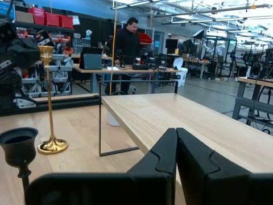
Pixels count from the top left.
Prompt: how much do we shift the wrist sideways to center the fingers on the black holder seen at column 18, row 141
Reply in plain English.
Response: 14.5 cm left or so.

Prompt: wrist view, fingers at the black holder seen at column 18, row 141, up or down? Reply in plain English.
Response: It has to go down to point at the black holder seen at column 18, row 141.

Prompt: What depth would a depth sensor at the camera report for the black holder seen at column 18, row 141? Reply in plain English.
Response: Roughly 17.6 cm from the viewpoint.

